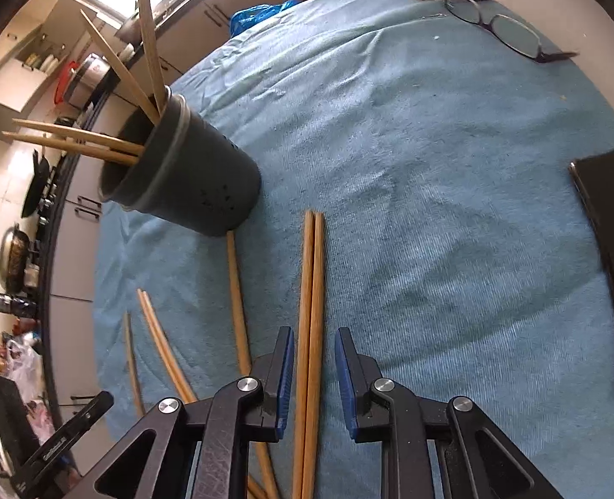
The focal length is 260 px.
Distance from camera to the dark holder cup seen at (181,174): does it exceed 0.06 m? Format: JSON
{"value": true}
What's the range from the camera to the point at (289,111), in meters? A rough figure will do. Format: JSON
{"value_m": 0.20}
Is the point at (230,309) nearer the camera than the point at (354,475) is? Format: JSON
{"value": false}
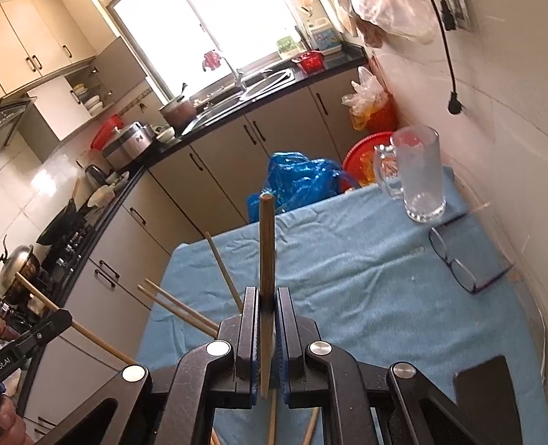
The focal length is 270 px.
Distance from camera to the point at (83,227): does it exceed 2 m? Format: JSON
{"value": false}
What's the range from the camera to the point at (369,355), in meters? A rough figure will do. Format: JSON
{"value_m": 0.32}
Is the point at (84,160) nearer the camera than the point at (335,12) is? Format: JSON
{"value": false}
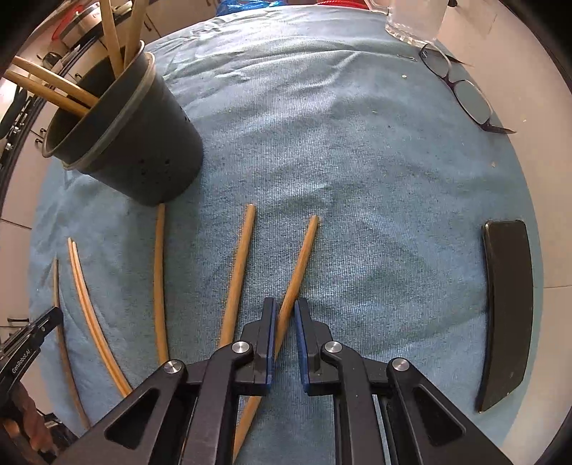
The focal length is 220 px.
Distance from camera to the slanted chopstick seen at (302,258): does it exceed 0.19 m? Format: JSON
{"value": false}
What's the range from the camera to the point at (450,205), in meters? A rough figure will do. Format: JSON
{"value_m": 0.12}
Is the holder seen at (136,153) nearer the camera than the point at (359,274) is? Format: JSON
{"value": true}
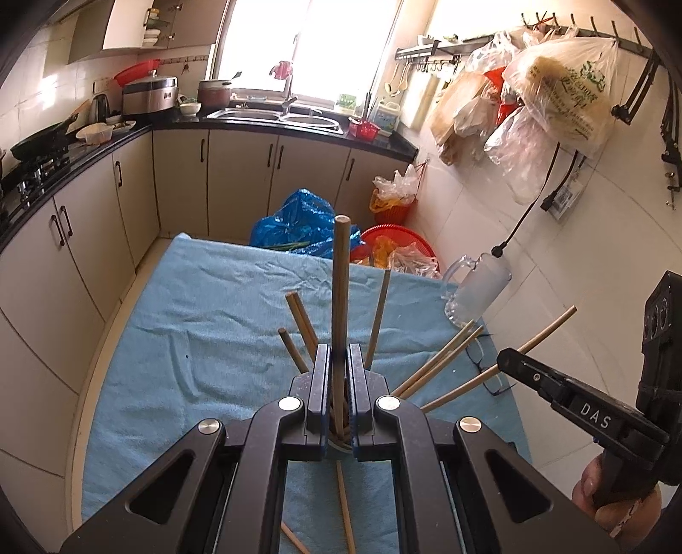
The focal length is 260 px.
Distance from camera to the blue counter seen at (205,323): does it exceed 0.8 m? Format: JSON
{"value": false}
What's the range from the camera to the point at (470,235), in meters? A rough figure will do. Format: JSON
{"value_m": 0.80}
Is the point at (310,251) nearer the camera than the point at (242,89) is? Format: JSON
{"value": true}
